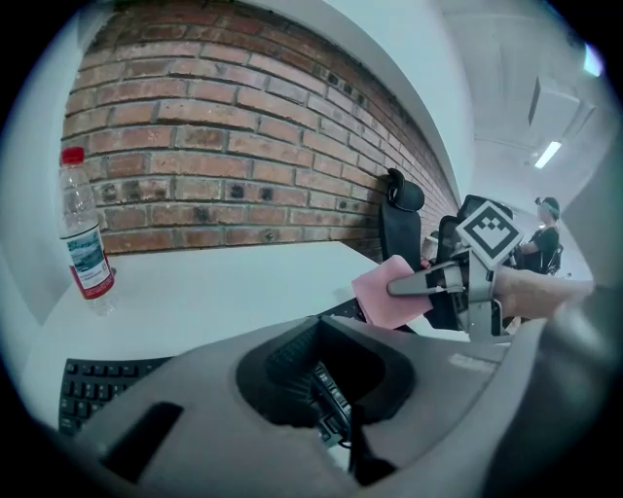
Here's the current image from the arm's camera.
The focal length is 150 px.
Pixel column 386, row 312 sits 206 mm from the camera.
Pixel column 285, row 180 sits 389 mm from the camera.
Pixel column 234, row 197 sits 332 mm from the camera.
